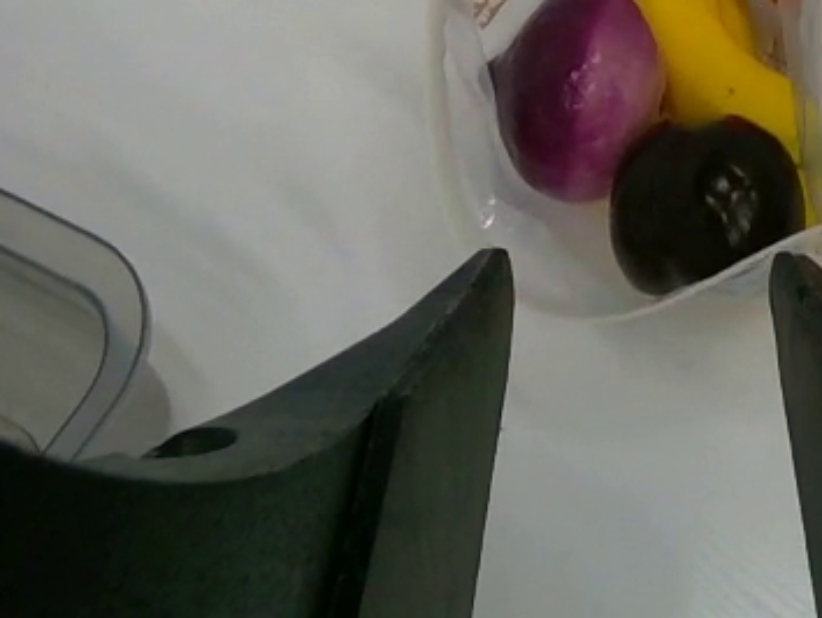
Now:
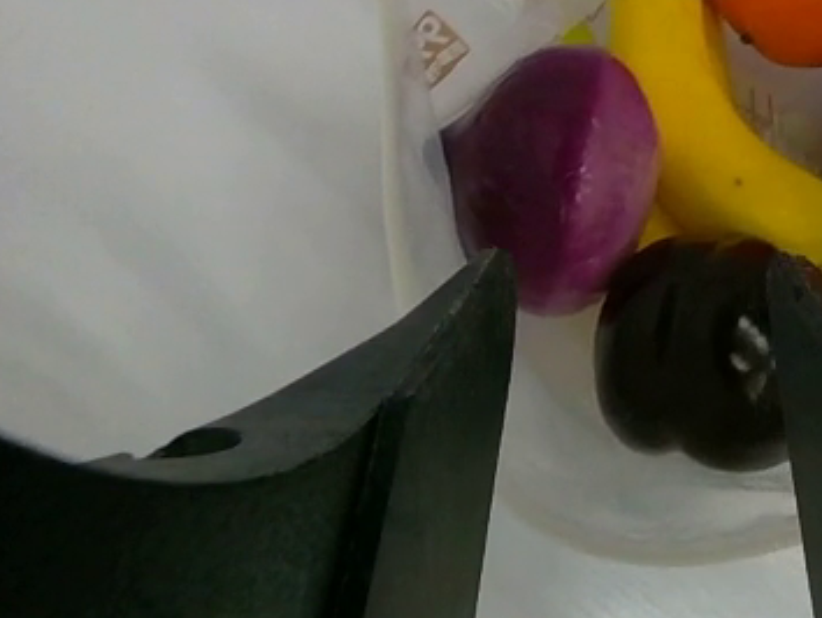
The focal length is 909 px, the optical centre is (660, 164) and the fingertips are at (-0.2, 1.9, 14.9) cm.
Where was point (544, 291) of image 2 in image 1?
[565, 185]
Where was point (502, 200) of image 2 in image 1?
[531, 113]
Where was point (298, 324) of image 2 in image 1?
[400, 238]
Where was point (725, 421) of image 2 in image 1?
[710, 254]
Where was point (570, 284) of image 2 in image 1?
[584, 176]
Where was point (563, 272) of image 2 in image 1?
[578, 168]
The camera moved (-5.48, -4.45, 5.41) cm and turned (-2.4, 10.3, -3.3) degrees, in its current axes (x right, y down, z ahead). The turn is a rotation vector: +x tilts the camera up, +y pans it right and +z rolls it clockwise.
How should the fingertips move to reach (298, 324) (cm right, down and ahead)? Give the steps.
Same point in image 1: (400, 238)
Lens distortion: small
Corrected for the turn = (400, 238) rotated by (2.4, -10.3, 3.3) degrees = (209, 183)
Disparity in y = 183 - 324 = -141 px
Pixels from centre = 183 - 164 = 19 px
Depth = (focal length × move down - pixels from centre × move ahead) / disparity = (909 × (-4.45) - 19 × 5.41) / (-141) = (-4045.05 - 102.79) / (-141) = -4147.84 / (-141) = 29.4 cm
Right of the camera = (x - centre x) × depth / focal length = (298 - 660) × 29.4 / 909 = -11.7 cm
Down from the camera = (y - centre y) × depth / focal length = (324 - 164) × 29.4 / 909 = 5.2 cm
From the fingertips = (right, down, depth) - fingertips = (-11.7, 5.2, 29.4) - (-0.2, 1.9, 14.9) = (-11.5, 3.3, 14.5) cm
Would the fingertips close on that exact spot? no
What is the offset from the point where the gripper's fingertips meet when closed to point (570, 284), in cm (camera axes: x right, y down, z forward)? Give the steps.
Same point in image 1: (584, 176)
Lens distortion: small
Corrected for the turn = (584, 176) rotated by (2.4, -10.3, 3.3) degrees = (416, 128)
Disparity in y = 128 - 284 = -156 px
Pixels from centre = 128 - 164 = -36 px
Depth = (focal length × move down - pixels from centre × move ahead) / disparity = (909 × (-4.45) - (-36) × 5.41) / (-156) = (-4045.05 - (-194.76)) / (-156) = -3850.29 / (-156) = 24.7 cm
Right of the camera = (x - centre x) × depth / focal length = (570 - 660) × 24.7 / 909 = -2.4 cm
Down from the camera = (y - centre y) × depth / focal length = (284 - 164) × 24.7 / 909 = 3.3 cm
From the fingertips = (right, down, depth) - fingertips = (-2.4, 3.3, 24.7) - (-0.2, 1.9, 14.9) = (-2.2, 1.4, 9.8) cm
Would the fingertips close on that exact spot? no
